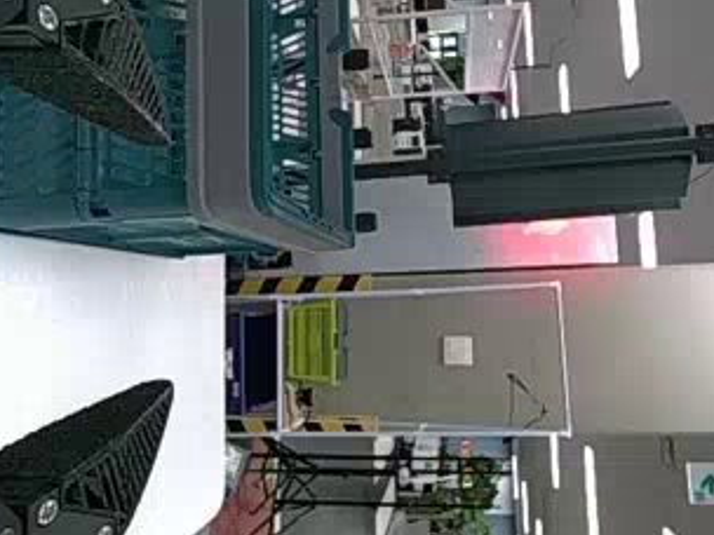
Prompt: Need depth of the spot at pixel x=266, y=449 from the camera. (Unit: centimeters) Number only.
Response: 289.4

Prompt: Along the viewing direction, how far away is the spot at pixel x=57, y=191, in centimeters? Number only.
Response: 38.3

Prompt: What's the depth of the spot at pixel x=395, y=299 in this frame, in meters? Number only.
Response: 2.338

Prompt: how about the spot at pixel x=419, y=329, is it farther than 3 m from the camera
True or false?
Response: False

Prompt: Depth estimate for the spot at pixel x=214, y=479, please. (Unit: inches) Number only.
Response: 27.4

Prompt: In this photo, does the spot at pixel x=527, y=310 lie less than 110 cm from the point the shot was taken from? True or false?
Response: False

